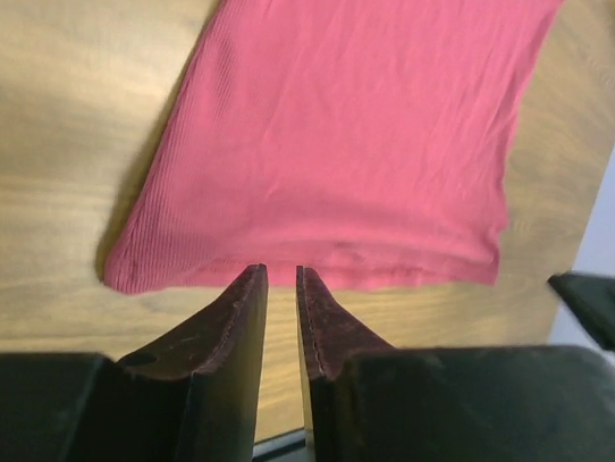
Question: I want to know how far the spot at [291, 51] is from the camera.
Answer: Approx. 0.242 metres.

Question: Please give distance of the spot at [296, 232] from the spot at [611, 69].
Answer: Approx. 0.572 metres.

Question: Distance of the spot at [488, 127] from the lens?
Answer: Approx. 0.414 metres.

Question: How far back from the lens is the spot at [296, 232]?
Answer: Approx. 0.283 metres.

